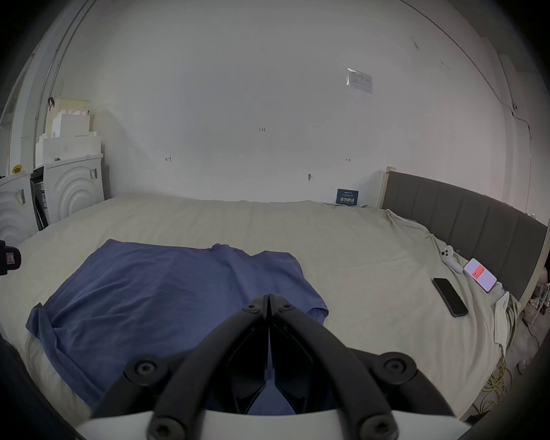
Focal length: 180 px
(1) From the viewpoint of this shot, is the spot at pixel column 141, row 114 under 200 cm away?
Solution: yes
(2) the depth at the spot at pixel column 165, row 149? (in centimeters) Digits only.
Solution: 98.9
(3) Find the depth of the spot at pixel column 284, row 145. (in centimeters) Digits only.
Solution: 106.2
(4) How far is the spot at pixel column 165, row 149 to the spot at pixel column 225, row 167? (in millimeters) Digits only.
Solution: 458
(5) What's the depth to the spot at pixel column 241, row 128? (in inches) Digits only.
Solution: 39.4
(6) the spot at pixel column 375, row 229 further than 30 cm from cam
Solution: yes
